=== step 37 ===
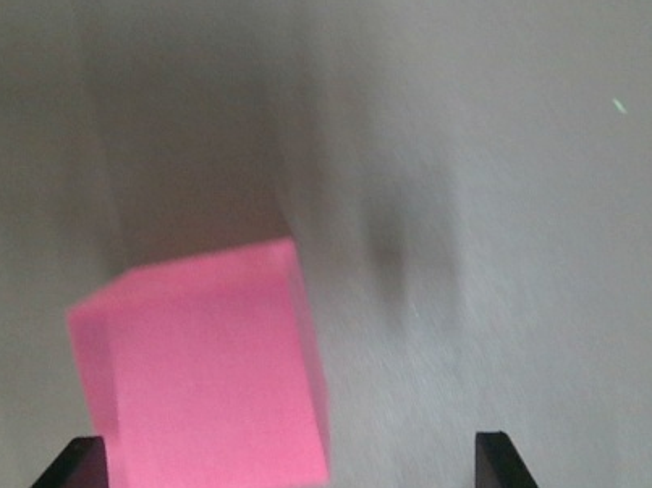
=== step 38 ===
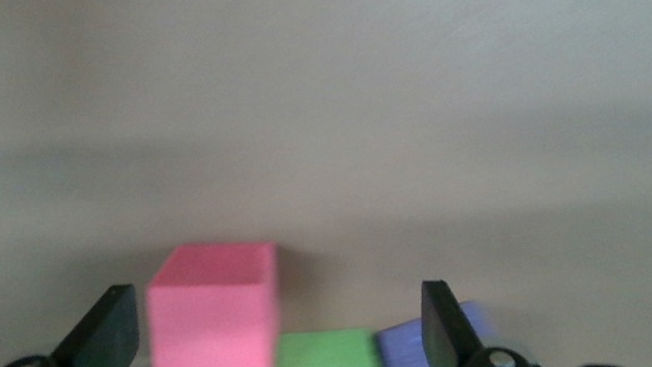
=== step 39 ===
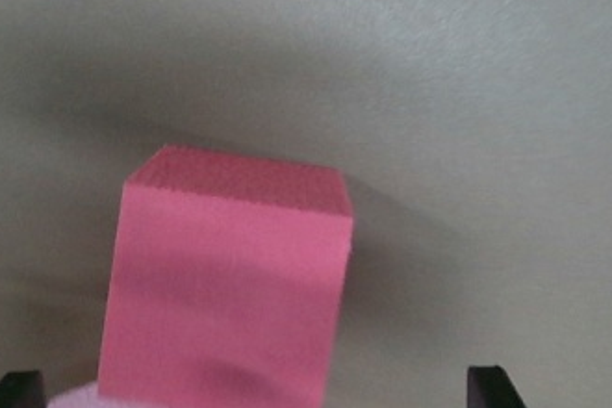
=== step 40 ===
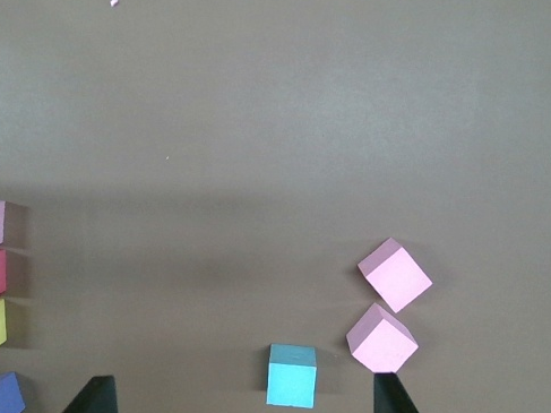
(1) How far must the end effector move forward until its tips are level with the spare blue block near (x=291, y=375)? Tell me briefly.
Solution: Still 38.1 cm.
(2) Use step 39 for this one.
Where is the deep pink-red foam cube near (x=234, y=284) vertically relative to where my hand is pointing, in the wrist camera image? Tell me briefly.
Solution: That's 1.7 cm up, gripper frame.
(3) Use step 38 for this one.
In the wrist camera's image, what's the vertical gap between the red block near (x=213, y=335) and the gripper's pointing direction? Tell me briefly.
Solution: Just 6.2 cm down.
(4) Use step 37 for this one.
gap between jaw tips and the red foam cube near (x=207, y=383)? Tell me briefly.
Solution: Approximately 2.7 cm.
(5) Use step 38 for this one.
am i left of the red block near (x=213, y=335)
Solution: Nope
